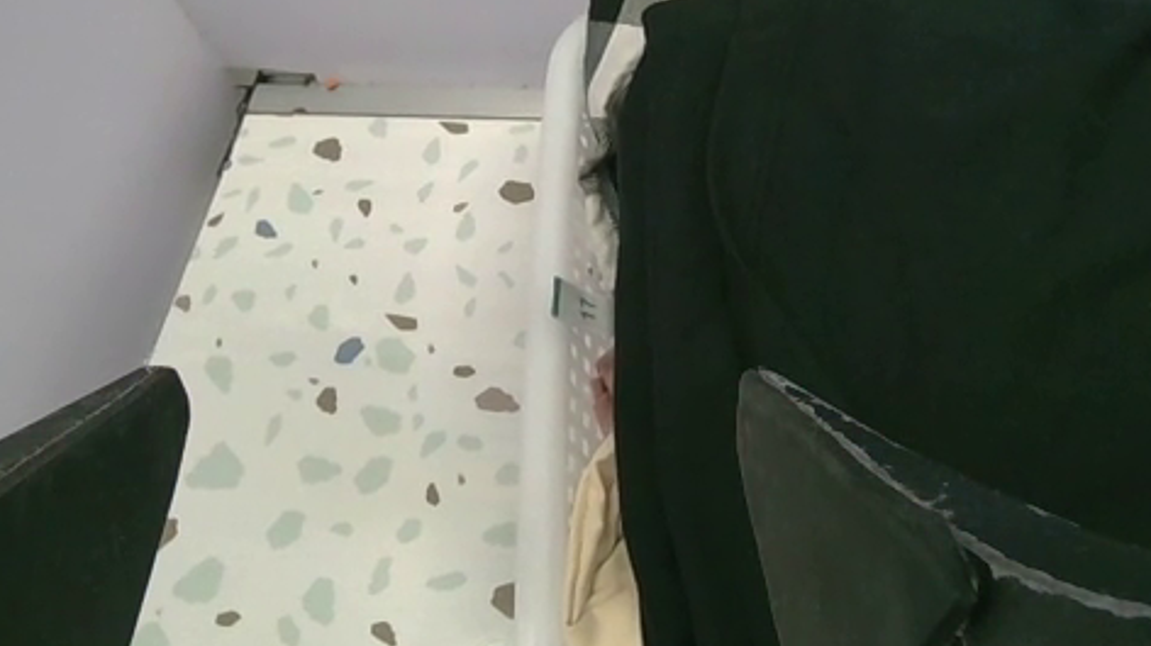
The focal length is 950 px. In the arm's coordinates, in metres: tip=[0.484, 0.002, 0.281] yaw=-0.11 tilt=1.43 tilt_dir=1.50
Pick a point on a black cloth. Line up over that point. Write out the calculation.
Black cloth: at (959, 193)
Where the gripper would land: (600, 621)
Gap right in the image ≈ 0.115 m
Gap up in the image ≈ 0.095 m
Image right, in the arm's axes = (cos(yaw), sin(yaw)) = (cos(-0.11), sin(-0.11)) = (0.994, -0.110)
Image up, in the arm's axes = (-sin(yaw), cos(yaw)) = (0.110, 0.994)
Move = gap right · image right + gap up · image up = 0.115 · (0.994, -0.110) + 0.095 · (0.110, 0.994) = (0.125, 0.082) m
Target = tip + move = (0.484, 0.002) + (0.125, 0.082) = (0.609, 0.084) m
Distance to move = √(0.125² + 0.082²) = 0.149 m
Lined up already (within 0.02 m)? 0.149 ≥ 0.02, so no
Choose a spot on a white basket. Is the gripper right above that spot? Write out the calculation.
White basket: at (562, 437)
Where the gripper would land: (600, 621)
Gap right in the image ≈ -0.009 m
Gap up in the image ≈ 0.057 m
Image right, in the arm's axes = (cos(yaw), sin(yaw)) = (cos(-0.11), sin(-0.11)) = (0.994, -0.110)
Image up, in the arm's axes = (-sin(yaw), cos(yaw)) = (0.110, 0.994)
Move = gap right · image right + gap up · image up = -0.009 · (0.994, -0.110) + 0.057 · (0.110, 0.994) = (-0.003, 0.058) m
Target = tip + move = (0.484, 0.002) + (-0.003, 0.058) = (0.481, 0.060) m
Distance to move = √((-0.003)² + 0.058²) = 0.058 m
Lined up (within 0.02 m)? 0.058 ≥ 0.02, so no
